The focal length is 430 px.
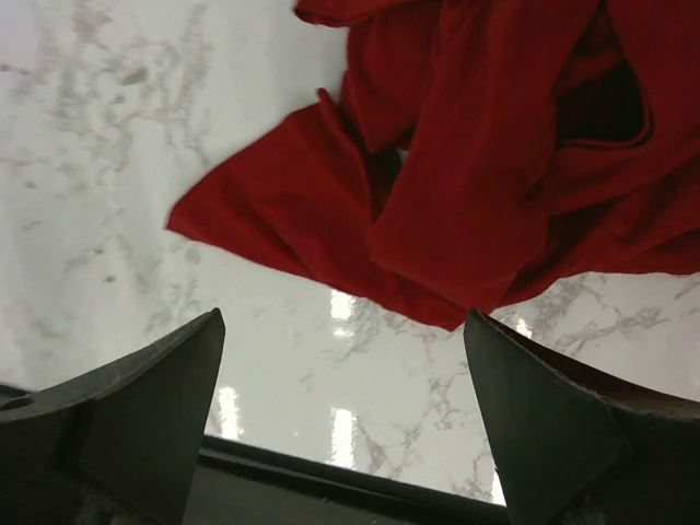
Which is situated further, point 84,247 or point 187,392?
point 84,247

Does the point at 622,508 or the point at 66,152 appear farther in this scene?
the point at 66,152

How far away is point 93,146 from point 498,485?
0.40 m

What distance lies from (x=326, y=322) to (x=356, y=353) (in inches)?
1.25

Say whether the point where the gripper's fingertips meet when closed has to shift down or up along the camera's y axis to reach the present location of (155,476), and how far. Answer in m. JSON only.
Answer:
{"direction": "down", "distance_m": 0.028}

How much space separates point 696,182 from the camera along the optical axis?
0.649ft

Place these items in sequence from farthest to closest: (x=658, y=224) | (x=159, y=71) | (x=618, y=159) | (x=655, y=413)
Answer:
(x=159, y=71), (x=658, y=224), (x=618, y=159), (x=655, y=413)

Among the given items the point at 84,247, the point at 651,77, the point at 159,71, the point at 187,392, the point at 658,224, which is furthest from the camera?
the point at 84,247

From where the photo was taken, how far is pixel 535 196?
0.18 m

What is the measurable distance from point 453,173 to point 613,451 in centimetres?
13.0

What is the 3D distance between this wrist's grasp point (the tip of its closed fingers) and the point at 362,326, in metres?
0.16

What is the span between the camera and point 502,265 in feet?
0.63

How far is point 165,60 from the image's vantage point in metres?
0.29

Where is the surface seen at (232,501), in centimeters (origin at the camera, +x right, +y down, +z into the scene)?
(-10.7, 22.0, 39.3)

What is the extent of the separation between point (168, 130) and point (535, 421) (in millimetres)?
303

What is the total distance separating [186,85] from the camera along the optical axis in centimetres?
29.3

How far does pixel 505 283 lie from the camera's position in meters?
0.20

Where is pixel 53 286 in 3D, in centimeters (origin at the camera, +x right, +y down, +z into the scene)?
(-27.1, 2.1, 38.9)

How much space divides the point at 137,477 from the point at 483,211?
151 mm

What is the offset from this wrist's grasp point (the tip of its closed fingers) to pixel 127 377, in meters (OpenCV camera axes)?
(-0.045, 0.003, -0.059)

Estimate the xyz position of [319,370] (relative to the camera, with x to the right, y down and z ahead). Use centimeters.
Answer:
(-2.1, 8.1, 32.7)

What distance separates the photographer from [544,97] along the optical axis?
154 mm

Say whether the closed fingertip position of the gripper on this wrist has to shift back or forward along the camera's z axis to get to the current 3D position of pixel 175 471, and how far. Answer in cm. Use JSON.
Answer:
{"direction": "back", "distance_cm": 4.0}

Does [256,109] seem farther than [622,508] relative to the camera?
Yes

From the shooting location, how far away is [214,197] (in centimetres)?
29.6

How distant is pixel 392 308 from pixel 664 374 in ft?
0.55

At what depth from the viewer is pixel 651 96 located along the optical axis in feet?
0.48
